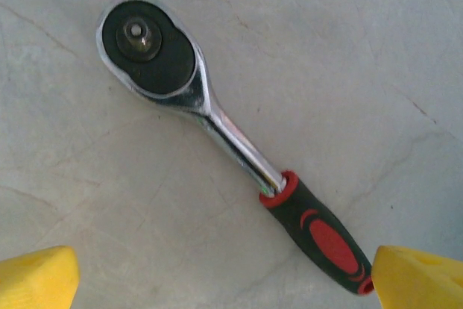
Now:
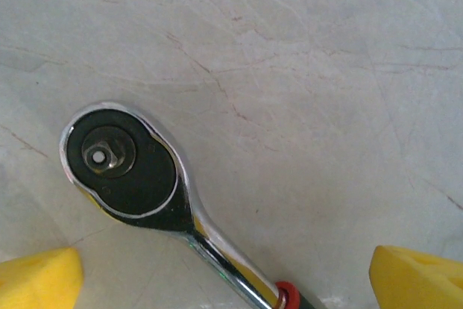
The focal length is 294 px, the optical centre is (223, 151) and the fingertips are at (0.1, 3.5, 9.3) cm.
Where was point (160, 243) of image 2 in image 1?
[177, 136]
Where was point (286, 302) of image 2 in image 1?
[286, 184]
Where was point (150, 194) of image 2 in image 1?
[173, 77]
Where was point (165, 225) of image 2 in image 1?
[185, 105]
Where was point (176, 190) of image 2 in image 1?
[195, 74]
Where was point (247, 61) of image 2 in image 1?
out of view
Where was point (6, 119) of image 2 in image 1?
[40, 19]
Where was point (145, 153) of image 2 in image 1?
[168, 41]
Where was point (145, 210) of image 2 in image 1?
[169, 91]
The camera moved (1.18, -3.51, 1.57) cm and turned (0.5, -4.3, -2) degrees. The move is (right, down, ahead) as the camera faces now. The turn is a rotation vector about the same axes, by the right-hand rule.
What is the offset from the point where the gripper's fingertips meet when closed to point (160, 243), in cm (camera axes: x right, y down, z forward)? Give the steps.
In image 1: (177, 136)
Lens distortion: small
Without the rotation = (177, 136) rotated by (-0.5, 4.3, 2) degrees = (200, 137)
Parallax in y = 137 - 243 = -106 px
Pixels from centre = 137 - 151 = -14 px
Depth = (focal length * move down - pixels from centre * move ahead) / parallax = (294 * (-3.51) - (-14) * 1.57) / (-106) = (-1031.94 - (-21.98)) / (-106) = -1009.96 / (-106) = 9.5 cm
Right of the camera = (x - centre x) * depth / focal length = (160 - 223) * 9.5 / 294 = -2.0 cm
Down from the camera = (y - centre y) * depth / focal length = (243 - 151) * 9.5 / 294 = 3.0 cm
From the fingertips = (right, down, depth) - fingertips = (-2.0, 3.0, 9.5) - (0.1, 3.5, 9.3) = (-2.1, -0.5, 0.2) cm
Would the fingertips close on that exact spot? maybe
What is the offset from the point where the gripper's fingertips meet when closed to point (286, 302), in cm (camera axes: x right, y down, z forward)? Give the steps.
In image 1: (286, 184)
Lens distortion: small
Without the rotation = (286, 184) rotated by (-0.5, 4.3, 2) degrees = (308, 190)
Parallax in y = 190 - 302 = -112 px
Pixels from centre = 190 - 151 = 39 px
Depth = (focal length * move down - pixels from centre * move ahead) / parallax = (294 * (-3.51) - 39 * 1.57) / (-112) = (-1031.94 - 61.23) / (-112) = -1093.17 / (-112) = 9.8 cm
Right of the camera = (x - centre x) * depth / focal length = (286 - 223) * 9.8 / 294 = 2.1 cm
Down from the camera = (y - centre y) * depth / focal length = (302 - 151) * 9.8 / 294 = 5.0 cm
From the fingertips = (right, down, depth) - fingertips = (2.1, 5.0, 9.8) - (0.1, 3.5, 9.3) = (2.0, 1.5, 0.5) cm
Would the fingertips close on that exact spot? maybe
